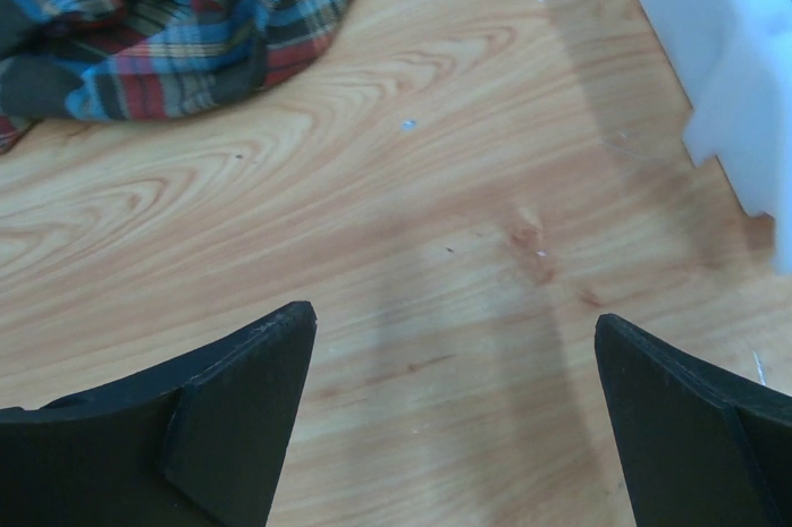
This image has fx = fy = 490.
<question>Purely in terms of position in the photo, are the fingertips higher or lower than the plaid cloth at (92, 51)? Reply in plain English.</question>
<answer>In the photo, the fingertips appear lower than the plaid cloth at (92, 51).</answer>
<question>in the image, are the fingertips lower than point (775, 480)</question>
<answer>No.</answer>
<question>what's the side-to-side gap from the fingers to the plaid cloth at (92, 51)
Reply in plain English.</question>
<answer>Should be 186 mm to the left.</answer>
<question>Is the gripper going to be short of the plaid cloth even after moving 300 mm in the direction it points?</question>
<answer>no</answer>
